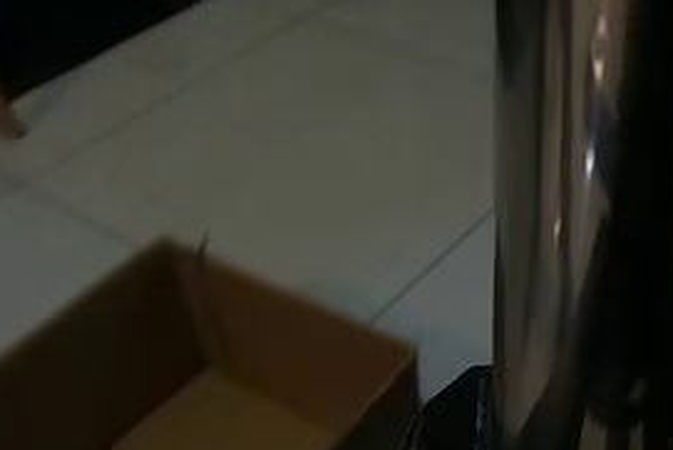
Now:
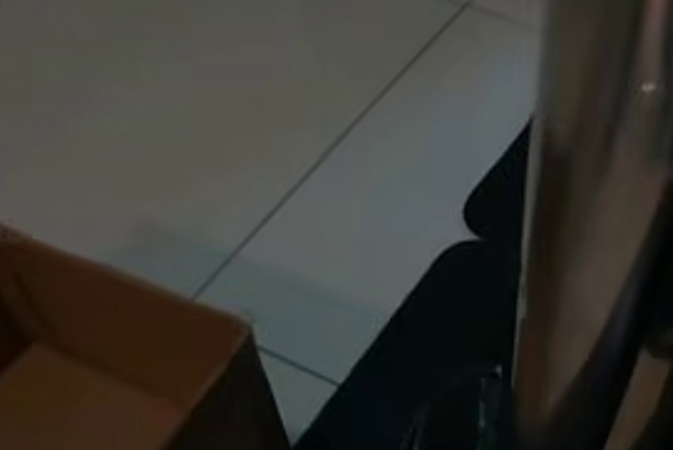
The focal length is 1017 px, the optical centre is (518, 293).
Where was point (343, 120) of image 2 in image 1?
[484, 205]
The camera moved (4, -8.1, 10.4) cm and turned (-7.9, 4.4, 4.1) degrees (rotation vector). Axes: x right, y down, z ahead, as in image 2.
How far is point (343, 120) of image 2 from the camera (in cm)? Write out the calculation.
Match in image 1: (484, 205)
Lens distortion: small
Without the rotation = (484, 205) rotated by (7.9, -4.4, -4.1) degrees = (392, 66)
Parallax in y = 66 − 120 = -54 px
Pixels from centre = 66 − 293 = -227 px
Depth = (focal length × move down − pixels from centre × move ahead) / parallax = (1017 × (-8.1) − (-227) × 10.4) / (-54) = (-8237.7 − (-2360.8)) / (-54) = -5876.9 / (-54) = 108.8 cm
